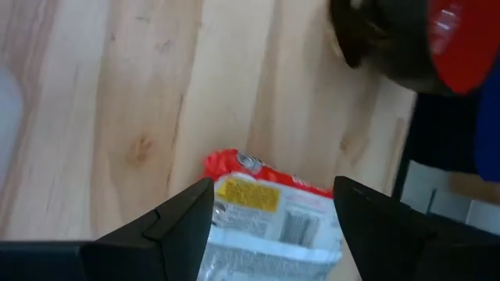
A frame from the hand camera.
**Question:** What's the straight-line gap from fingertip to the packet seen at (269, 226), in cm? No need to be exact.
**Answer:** 4

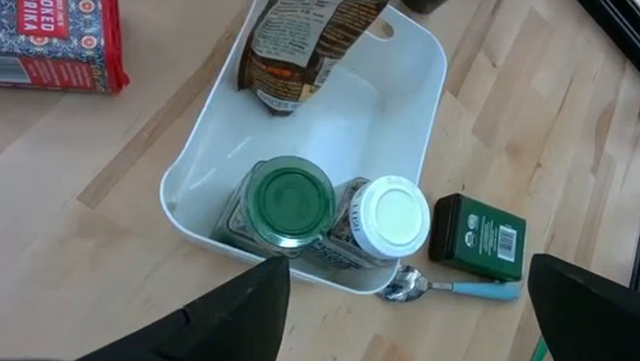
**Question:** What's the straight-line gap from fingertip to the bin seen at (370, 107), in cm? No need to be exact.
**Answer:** 27

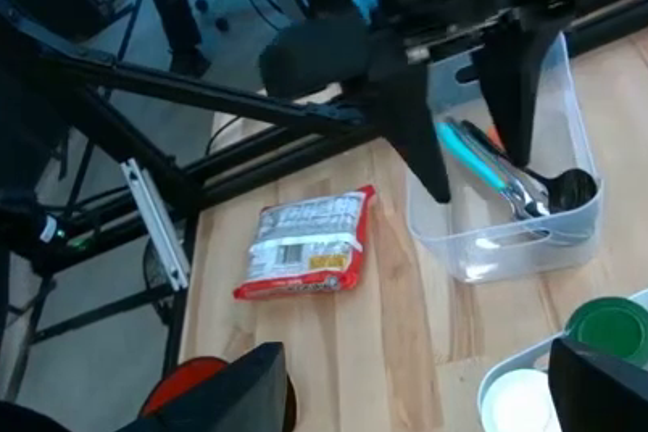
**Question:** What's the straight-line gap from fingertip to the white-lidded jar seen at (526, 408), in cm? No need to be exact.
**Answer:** 17

